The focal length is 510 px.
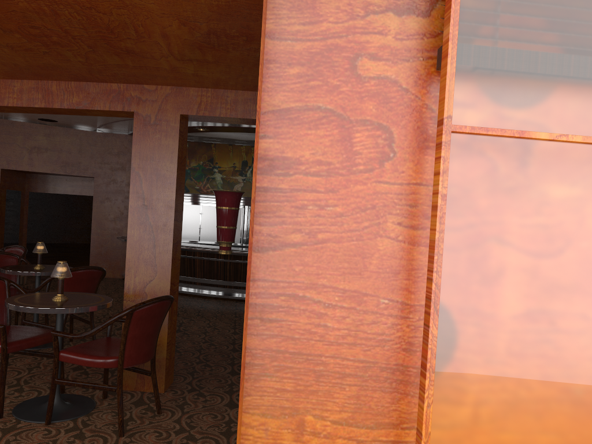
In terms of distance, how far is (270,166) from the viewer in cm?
130

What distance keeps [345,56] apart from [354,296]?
24.1 inches

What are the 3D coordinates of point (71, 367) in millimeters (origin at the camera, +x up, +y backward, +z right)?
(-1145, -4228, -1848)

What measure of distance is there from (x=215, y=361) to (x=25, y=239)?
10.2 metres

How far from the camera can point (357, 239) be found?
1.31 meters

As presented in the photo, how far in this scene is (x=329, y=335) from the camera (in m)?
1.32

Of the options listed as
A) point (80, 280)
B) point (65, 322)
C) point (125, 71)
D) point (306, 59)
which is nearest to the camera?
point (306, 59)

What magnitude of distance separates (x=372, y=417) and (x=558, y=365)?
0.48 metres

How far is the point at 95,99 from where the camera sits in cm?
377

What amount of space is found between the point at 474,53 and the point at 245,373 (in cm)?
96

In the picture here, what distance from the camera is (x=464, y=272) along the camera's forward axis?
4.04ft

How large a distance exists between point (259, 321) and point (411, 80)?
2.38 feet

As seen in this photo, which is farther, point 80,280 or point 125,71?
point 80,280

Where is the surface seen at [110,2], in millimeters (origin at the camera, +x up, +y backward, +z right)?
(1005, -2268, -820)

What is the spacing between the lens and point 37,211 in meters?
22.7

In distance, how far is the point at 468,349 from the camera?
1238mm

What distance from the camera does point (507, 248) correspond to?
1.24m

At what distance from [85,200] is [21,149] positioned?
13.2 metres

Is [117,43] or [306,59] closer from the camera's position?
[306,59]

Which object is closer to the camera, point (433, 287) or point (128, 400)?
point (433, 287)

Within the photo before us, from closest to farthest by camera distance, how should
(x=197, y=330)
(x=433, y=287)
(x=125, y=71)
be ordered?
(x=433, y=287), (x=125, y=71), (x=197, y=330)

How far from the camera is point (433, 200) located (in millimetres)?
1228

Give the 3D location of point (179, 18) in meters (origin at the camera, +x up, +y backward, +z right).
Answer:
(0.99, -2.41, -0.55)
